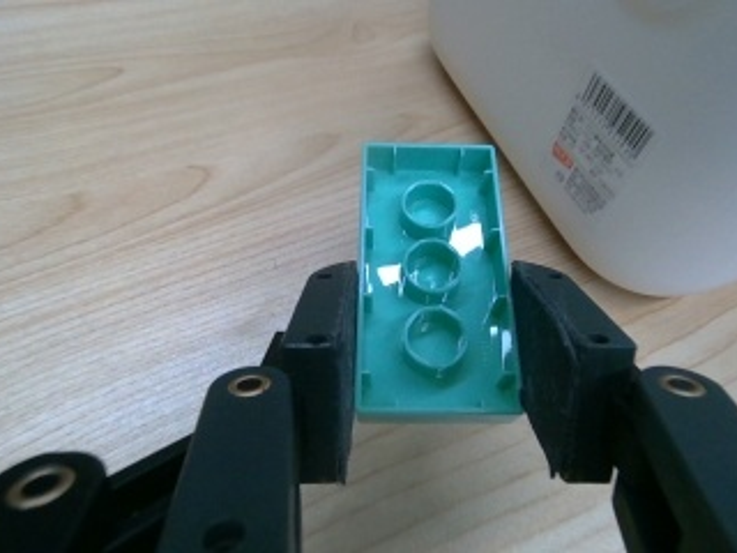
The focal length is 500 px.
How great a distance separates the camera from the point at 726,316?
171mm

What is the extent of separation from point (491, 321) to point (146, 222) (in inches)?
4.81

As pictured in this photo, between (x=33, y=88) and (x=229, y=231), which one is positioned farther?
(x=33, y=88)

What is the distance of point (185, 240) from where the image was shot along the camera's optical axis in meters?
0.166

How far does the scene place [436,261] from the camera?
0.110m

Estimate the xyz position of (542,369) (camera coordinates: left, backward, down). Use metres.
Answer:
(-0.030, -0.084, 0.016)

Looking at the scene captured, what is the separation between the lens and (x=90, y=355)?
0.473 ft

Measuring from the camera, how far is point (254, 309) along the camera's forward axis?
15.6cm

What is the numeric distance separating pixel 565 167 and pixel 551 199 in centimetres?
1.5

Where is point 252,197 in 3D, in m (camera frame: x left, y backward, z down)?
(0.041, -0.178, -0.028)

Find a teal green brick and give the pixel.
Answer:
(438, 307)

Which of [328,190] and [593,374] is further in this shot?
[328,190]

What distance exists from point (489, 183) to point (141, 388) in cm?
10.9

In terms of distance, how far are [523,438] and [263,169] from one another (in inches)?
5.00

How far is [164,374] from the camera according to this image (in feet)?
0.470

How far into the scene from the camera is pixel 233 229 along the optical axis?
170 mm

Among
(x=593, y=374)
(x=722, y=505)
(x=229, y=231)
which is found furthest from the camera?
(x=229, y=231)

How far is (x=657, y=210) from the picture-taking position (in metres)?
0.130
